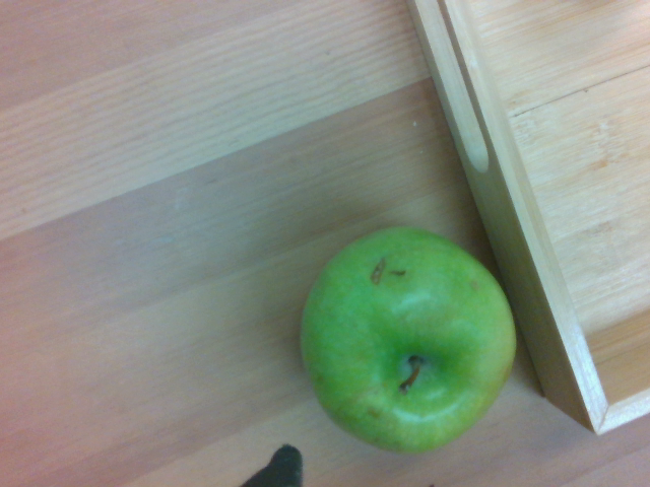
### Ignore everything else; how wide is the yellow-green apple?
6.5cm

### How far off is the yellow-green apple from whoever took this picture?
17.9cm

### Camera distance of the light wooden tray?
24.6cm

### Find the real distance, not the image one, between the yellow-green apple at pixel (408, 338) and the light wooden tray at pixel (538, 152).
11.0cm

